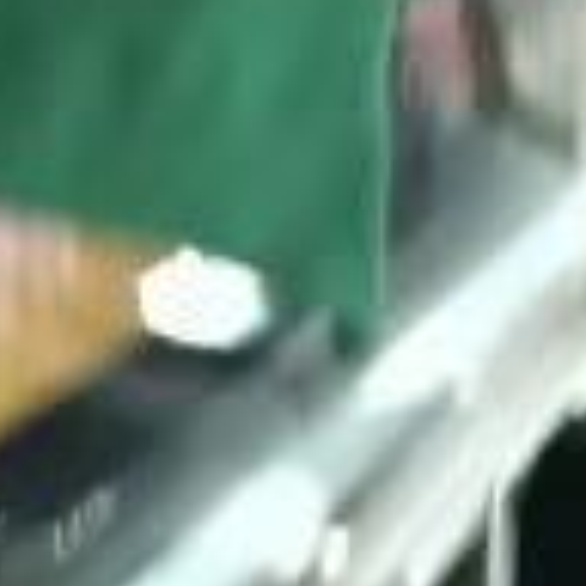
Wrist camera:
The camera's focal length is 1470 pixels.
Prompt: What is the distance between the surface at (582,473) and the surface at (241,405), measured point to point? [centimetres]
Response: 21.7

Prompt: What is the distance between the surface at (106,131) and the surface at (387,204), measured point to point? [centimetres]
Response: 21.9

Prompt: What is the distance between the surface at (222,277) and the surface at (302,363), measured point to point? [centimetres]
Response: 6.7

